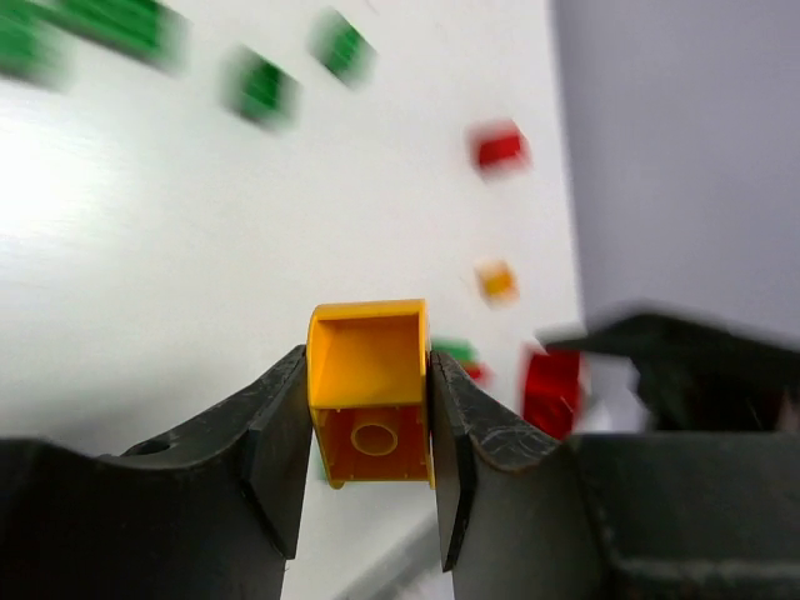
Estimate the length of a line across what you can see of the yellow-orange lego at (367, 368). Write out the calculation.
True size ≈ 5.5 cm
Edges: (365, 303), (372, 480)
Size in the image = sqrt((372 - 365)^2 + (480 - 303)^2) = 177 px
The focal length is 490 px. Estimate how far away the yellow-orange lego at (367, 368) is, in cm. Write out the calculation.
Depth = focal length * true size / size in the image = 490 * 5.5 / 177 = 15.2 cm
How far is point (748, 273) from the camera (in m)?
0.65
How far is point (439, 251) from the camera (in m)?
0.49
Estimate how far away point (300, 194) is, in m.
0.37
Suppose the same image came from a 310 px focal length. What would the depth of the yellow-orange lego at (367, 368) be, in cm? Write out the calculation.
Depth = focal length * true size / size in the image = 310 * 5.5 / 177 = 9.6 cm
